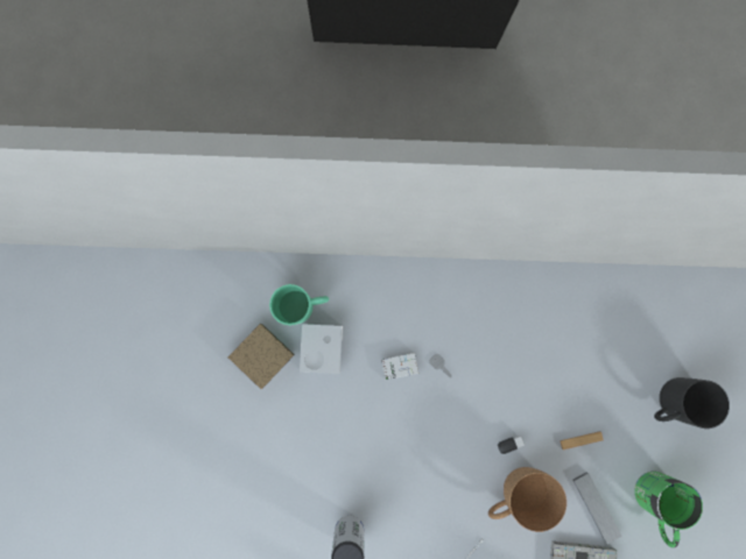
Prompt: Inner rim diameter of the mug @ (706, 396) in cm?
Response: 8

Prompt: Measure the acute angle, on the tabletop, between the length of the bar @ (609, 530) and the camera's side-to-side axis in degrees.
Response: 63

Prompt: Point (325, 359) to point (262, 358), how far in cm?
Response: 12

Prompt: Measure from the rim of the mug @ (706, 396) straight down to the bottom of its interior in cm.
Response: 8

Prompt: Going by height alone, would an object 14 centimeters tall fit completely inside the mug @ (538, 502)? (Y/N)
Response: N.

